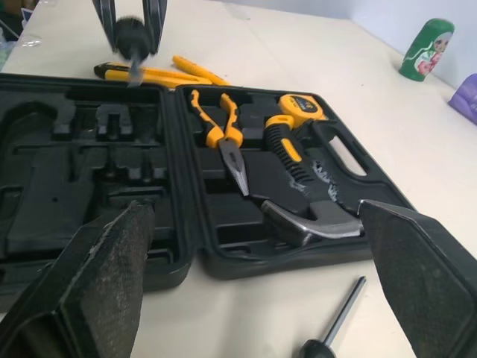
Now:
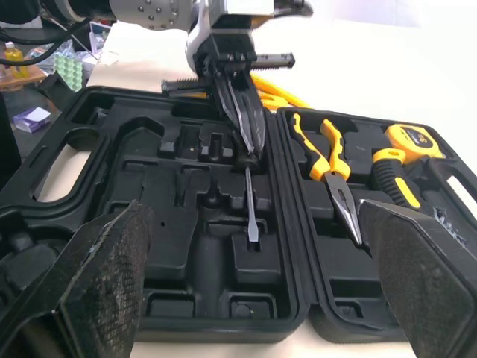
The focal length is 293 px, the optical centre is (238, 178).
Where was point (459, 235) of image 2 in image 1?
[332, 180]
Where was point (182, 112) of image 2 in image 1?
[77, 95]
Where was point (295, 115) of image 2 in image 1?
[193, 91]
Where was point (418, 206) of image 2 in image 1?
[300, 160]
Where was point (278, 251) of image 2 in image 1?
[172, 211]
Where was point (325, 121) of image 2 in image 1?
[223, 95]
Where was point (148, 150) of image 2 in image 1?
[41, 134]
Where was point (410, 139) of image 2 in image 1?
[298, 105]
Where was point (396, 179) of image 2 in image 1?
[283, 140]
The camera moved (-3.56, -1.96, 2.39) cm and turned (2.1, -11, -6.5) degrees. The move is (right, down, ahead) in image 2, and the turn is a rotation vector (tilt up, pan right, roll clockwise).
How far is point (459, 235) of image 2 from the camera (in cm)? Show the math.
Match in image 1: (332, 180)
Lens distortion: too large to triangulate
Depth by eye ≈ 21.7 cm
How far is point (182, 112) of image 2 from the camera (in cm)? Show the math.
Match in image 1: (77, 95)
Lens distortion: small
Without the rotation = (77, 95) rotated by (-2.1, 11, 6.5) degrees = (154, 99)
Parallax in x = 154 - 182 = -28 px
Pixels from centre = 154 - 238 = -84 px
Depth = (focal length × move right - pixels from centre × move ahead) / parallax = (293 × (-3.56) - (-84) × 2.39) / (-28) = (-1043.08 - (-200.76)) / (-28) = -842.32 / (-28) = 30.1 cm
